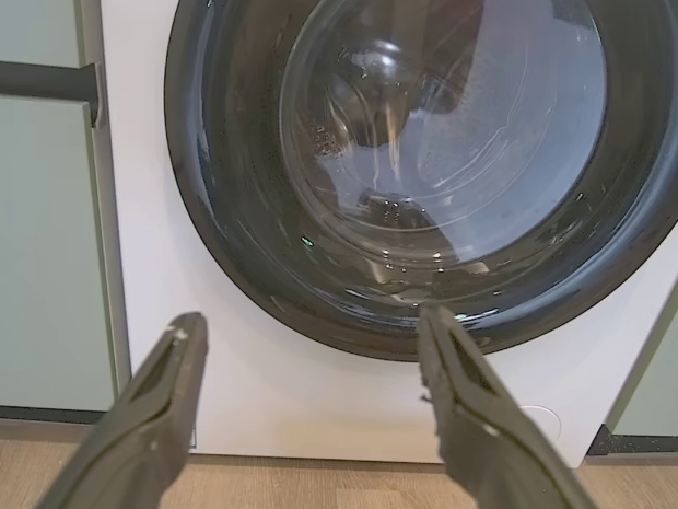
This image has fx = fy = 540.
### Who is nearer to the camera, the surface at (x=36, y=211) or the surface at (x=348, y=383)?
surface at (x=36, y=211)

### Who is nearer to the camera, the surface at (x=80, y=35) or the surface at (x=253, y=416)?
surface at (x=80, y=35)

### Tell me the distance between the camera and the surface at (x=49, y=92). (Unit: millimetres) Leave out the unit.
458

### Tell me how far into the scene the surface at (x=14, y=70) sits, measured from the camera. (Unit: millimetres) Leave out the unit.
447

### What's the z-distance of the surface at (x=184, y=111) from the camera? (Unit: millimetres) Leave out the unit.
438

